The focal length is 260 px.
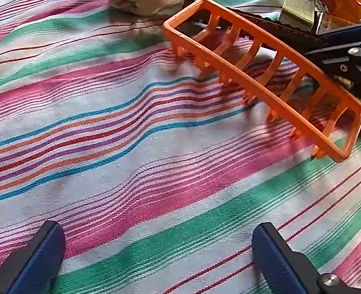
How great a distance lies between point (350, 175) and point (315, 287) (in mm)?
109

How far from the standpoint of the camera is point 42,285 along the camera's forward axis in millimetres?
80

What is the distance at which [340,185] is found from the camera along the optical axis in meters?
0.144

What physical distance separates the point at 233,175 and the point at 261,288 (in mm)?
59

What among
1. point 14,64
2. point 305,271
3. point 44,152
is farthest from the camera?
point 14,64

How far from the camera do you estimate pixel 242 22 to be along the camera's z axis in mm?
164

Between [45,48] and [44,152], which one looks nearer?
[44,152]

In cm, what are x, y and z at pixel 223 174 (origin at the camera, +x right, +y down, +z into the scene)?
(2.2, 1.4, 13.5)

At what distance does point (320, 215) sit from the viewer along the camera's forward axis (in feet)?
0.433

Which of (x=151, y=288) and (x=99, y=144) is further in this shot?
(x=99, y=144)

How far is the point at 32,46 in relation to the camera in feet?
0.527

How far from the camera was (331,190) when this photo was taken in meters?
0.141

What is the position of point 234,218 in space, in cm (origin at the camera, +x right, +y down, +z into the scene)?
(2.7, 3.5, 12.4)

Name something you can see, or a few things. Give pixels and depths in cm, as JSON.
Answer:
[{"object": "bar", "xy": [258, 69], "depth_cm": 18.0}]

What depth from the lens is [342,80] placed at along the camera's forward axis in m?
0.149

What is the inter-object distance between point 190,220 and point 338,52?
134 mm

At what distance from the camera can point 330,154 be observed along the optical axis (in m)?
0.135

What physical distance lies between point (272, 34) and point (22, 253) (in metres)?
0.195
